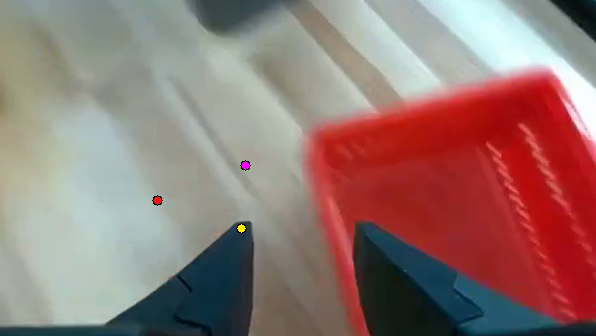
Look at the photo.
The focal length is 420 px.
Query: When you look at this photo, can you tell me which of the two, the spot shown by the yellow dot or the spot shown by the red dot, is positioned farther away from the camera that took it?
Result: The spot shown by the red dot.
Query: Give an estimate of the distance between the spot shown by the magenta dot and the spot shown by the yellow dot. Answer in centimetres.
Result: Roughly 14.0 cm.
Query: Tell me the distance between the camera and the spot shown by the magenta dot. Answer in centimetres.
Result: Roughly 23.7 cm.
